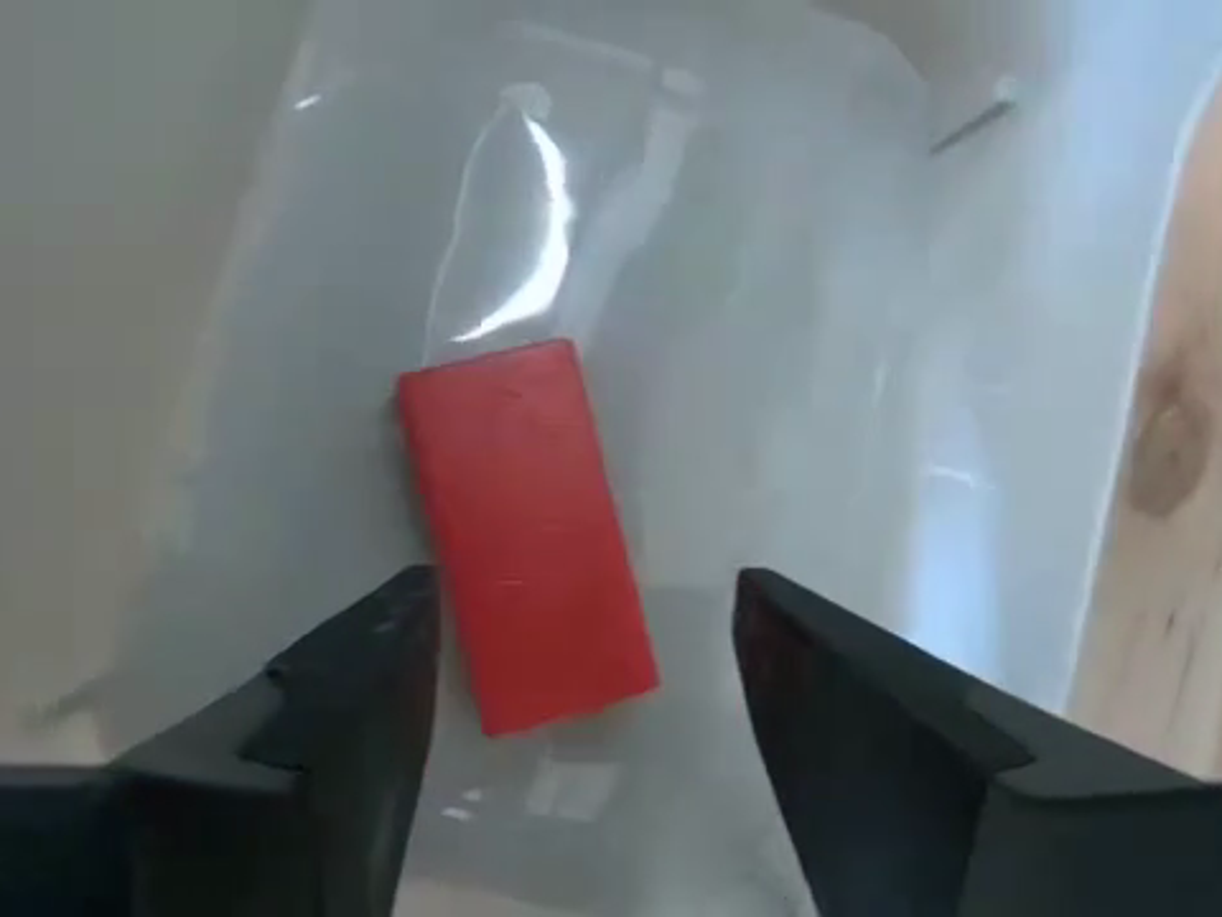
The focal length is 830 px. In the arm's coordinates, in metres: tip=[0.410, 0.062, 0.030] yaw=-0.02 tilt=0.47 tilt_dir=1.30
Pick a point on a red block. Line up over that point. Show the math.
Red block: at (528, 538)
Where the gripper would land: (572, 600)
Error right in the picture ≈ -0.007 m
Error up in the picture ≈ 0.010 m
Picture right, in the arm's axes = (cos(yaw), sin(yaw)) = (cos(-0.02), sin(-0.02)) = (1.000, -0.020)
Picture up, in the arm's axes = (-sin(yaw), cos(yaw)) = (0.020, 1.000)
Move = error right · picture right + error up · picture up = -0.007 · (1.000, -0.020) + 0.010 · (0.020, 1.000) = (-0.007, 0.010) m
Target = tip + move = (0.410, 0.062) + (-0.007, 0.010) = (0.403, 0.072) m
Distance to move = √((-0.007)² + 0.010²) = 0.012 m
Lined up before moving (within 0.02 m)? 0.012 < 0.02, so yes
